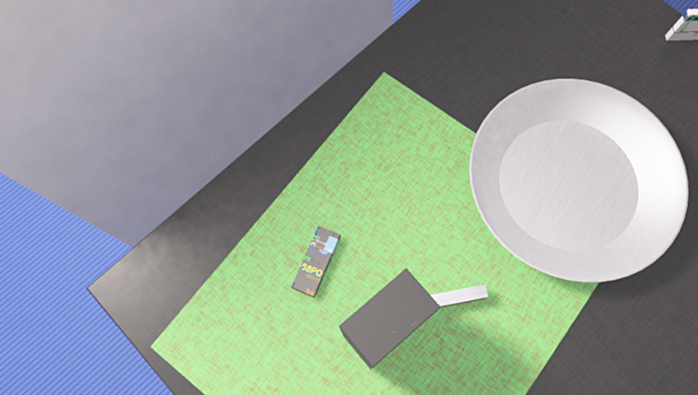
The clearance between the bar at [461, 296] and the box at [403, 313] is 0.5 centimetres.
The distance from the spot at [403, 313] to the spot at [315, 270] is 15.6 centimetres.
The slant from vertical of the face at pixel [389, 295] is 90 degrees.
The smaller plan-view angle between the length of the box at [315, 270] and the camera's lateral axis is 68 degrees.
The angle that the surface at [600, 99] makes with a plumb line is 51 degrees.
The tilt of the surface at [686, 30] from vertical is 0 degrees.
